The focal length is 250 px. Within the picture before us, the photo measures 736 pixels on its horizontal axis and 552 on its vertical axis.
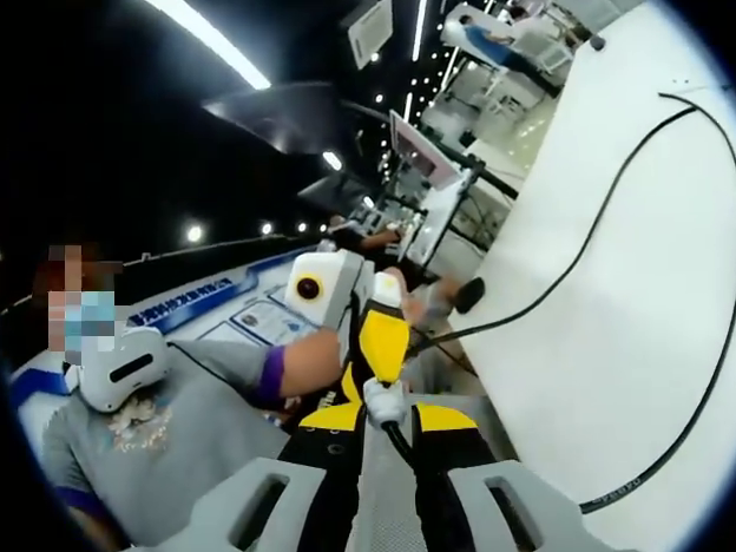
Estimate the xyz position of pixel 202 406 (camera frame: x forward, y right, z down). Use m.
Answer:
(0.237, -0.216, 0.164)

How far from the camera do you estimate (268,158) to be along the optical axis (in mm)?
2619

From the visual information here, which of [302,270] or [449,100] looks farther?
[449,100]

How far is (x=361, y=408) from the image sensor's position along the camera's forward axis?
96mm

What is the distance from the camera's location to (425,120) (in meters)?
4.942

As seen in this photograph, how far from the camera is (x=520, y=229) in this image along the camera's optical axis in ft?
1.550

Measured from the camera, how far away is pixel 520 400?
0.244m

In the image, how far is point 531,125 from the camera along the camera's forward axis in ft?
8.593

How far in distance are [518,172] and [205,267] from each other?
10.246 feet

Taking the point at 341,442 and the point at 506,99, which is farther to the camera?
the point at 506,99

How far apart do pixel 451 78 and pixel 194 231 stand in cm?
607.3

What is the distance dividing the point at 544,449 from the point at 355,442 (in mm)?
241

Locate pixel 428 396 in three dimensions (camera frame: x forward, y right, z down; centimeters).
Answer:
(34.0, 9.1, 18.4)

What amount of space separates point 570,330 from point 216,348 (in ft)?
1.809

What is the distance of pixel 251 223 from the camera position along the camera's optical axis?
2944mm

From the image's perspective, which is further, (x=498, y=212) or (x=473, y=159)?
(x=498, y=212)

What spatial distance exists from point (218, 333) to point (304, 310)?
73.48 inches

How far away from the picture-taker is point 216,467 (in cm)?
17.2

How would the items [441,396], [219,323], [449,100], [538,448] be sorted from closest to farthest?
[538,448] → [441,396] → [219,323] → [449,100]

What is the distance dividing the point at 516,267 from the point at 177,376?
2.003 feet

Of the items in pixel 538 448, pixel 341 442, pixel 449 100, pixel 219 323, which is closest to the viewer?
pixel 341 442

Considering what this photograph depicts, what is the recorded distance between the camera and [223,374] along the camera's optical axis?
13.88 inches

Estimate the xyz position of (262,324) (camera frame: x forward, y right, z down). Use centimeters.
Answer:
(205.3, -94.1, 42.6)
